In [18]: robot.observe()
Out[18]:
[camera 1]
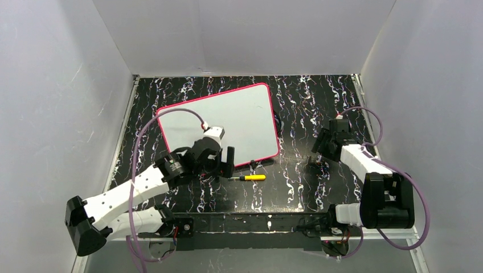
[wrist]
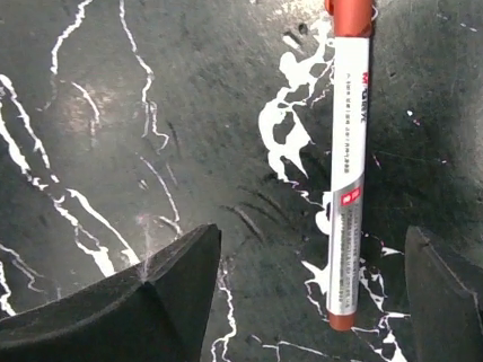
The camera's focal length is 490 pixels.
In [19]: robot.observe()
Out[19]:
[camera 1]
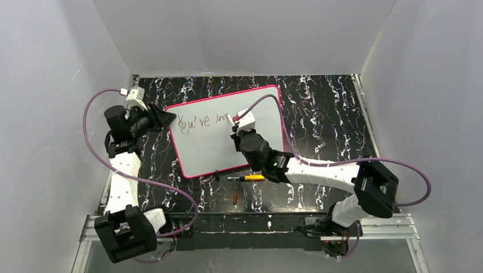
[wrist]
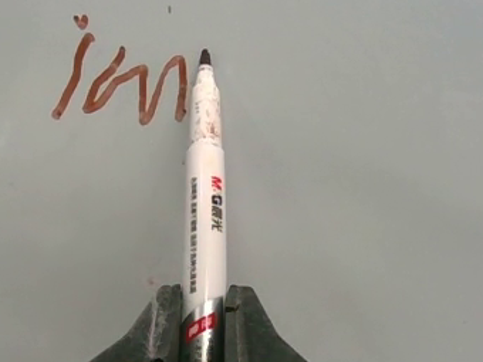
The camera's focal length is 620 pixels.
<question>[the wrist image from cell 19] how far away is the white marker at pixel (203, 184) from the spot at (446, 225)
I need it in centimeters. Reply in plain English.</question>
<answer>The vector from the spot at (446, 225) to the white marker at pixel (203, 184) has a length of 8.2 cm.</answer>
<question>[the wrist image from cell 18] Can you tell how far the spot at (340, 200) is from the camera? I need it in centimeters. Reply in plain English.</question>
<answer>The camera's distance to the spot at (340, 200) comes out to 15.3 cm.</answer>
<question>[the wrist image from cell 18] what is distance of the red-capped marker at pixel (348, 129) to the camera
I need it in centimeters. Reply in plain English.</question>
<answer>From the lens, the red-capped marker at pixel (348, 129) is about 14.6 cm away.</answer>
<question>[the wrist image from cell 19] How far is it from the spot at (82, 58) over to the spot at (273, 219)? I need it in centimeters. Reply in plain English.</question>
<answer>Straight-line distance, the spot at (82, 58) to the spot at (273, 219): 7.5 cm.</answer>
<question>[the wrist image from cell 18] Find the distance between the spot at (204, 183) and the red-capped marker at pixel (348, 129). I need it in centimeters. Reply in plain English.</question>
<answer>The distance from the spot at (204, 183) to the red-capped marker at pixel (348, 129) is 5.8 cm.</answer>
